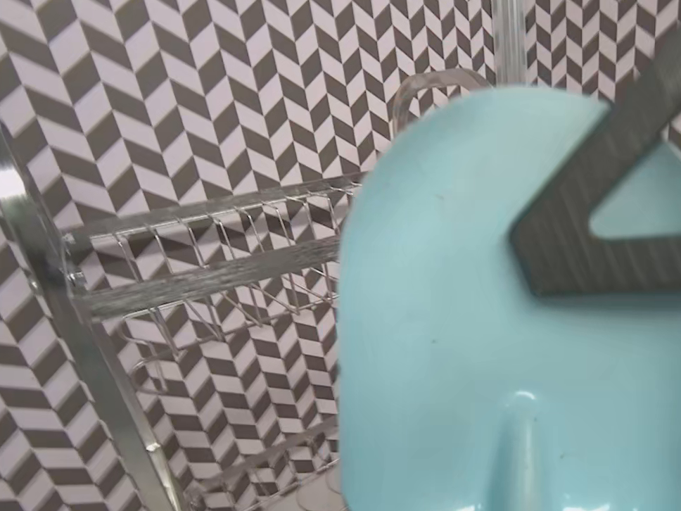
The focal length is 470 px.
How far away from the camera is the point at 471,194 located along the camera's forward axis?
90 millimetres

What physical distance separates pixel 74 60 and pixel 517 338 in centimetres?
47.7

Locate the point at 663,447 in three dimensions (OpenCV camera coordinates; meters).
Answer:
(0.067, 0.037, 0.083)

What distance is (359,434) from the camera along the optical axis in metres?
0.092

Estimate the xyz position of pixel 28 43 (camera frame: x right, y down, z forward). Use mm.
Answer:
(-224, -143, 460)

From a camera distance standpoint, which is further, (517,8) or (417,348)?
(517,8)

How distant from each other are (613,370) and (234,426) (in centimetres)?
55.8

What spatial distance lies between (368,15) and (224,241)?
0.288 meters

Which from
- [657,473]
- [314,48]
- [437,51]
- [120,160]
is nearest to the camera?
[657,473]

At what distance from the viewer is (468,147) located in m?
0.091

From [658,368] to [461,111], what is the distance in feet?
0.206

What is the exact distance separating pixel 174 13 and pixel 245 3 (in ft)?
0.211

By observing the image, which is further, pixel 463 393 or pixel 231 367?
pixel 231 367

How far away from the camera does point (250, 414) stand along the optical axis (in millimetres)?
595

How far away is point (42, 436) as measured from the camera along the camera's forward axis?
498 mm

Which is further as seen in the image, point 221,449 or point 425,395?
point 221,449

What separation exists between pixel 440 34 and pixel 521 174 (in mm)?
615

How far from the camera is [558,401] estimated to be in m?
0.087

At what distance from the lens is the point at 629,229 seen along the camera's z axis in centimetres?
8.2

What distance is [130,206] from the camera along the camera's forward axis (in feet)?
1.671

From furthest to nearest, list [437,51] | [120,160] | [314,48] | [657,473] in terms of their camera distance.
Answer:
1. [437,51]
2. [314,48]
3. [120,160]
4. [657,473]

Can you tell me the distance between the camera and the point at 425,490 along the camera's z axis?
3.54 inches

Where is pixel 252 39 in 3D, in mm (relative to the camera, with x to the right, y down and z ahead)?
(-75, -191, 531)
